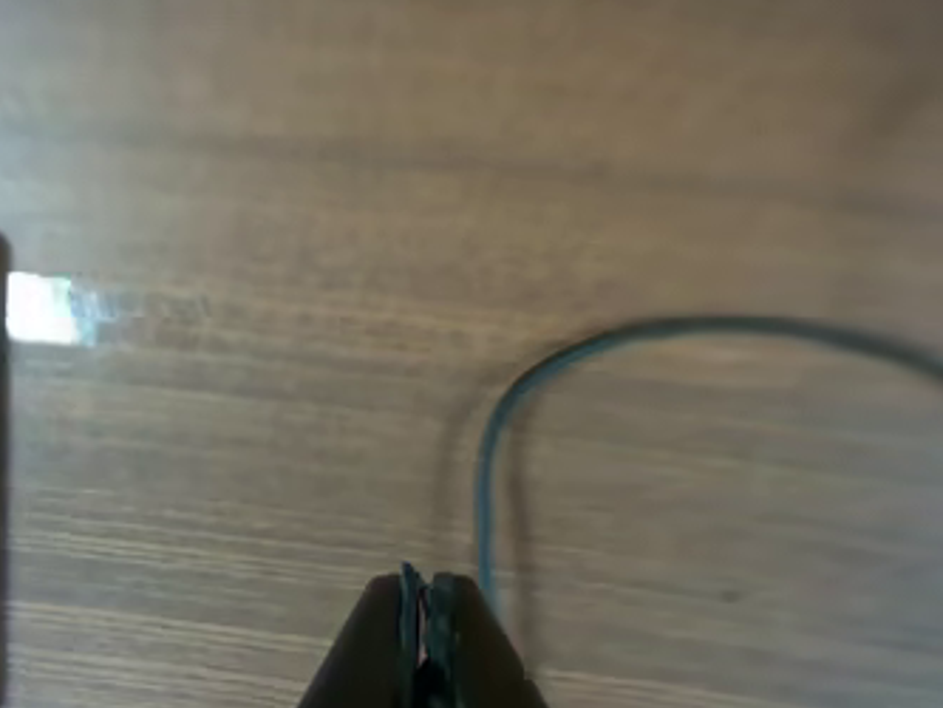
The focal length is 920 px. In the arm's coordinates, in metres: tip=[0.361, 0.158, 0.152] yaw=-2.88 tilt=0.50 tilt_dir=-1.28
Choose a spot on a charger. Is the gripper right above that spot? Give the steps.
Charger: pixel (502, 412)
Where the gripper would land: (436, 444)
Gap right in the picture ≈ 0.019 m
Gap up in the picture ≈ 0.009 m
Picture right, in the arm's axes = (cos(yaw), sin(yaw)) = (cos(-2.88), sin(-2.88)) = (-0.966, -0.259)
Picture up, in the arm's axes = (-sin(yaw), cos(yaw)) = (0.259, -0.966)
Move = gap right · picture right + gap up · picture up = 0.019 · (-0.966, -0.259) + 0.009 · (0.259, -0.966) = (-0.016, -0.014) m
New position = tip + move = (0.361, 0.158) + (-0.016, -0.014) = (0.345, 0.144) m
Length of the move = √((-0.016)² + (-0.014)²) = 0.021 m
Lined up (within 0.02 m)? 0.021 ≥ 0.02, so no
